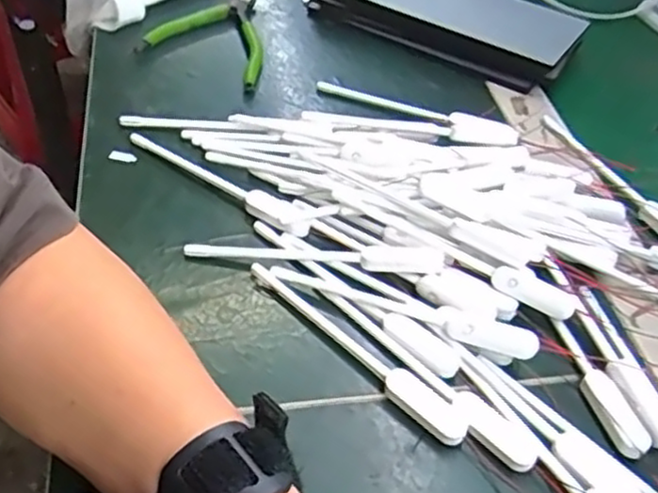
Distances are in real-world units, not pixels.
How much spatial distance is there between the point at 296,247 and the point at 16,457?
2.811ft

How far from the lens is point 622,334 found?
0.382 metres

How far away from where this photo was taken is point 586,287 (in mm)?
394

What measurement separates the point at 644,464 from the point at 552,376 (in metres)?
0.057

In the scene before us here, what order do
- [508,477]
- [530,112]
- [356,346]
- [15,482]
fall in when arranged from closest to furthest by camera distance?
[508,477] → [356,346] → [530,112] → [15,482]

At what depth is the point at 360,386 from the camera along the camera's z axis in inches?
14.10

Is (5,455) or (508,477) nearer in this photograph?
(508,477)

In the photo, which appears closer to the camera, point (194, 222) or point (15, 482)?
point (194, 222)

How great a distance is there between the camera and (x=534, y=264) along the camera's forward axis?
15.72 inches

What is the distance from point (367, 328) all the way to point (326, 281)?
3.7 cm

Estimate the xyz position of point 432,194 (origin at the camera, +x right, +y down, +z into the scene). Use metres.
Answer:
(0.060, -0.030, 0.416)

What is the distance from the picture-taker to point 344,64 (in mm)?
574

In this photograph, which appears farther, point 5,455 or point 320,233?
point 5,455

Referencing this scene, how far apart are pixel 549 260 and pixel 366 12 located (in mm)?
276

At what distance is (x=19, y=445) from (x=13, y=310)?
0.908 metres

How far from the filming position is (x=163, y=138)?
472mm

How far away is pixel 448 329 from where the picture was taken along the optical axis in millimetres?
366

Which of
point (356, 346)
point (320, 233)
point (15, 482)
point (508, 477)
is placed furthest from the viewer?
point (15, 482)

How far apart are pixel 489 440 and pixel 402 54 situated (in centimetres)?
34.4

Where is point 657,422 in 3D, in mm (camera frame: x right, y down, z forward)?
(155, 84, 344)

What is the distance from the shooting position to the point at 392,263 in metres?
0.401

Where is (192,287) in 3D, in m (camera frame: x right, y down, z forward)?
(-0.076, 0.023, 0.392)

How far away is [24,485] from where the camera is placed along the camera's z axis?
1031 mm
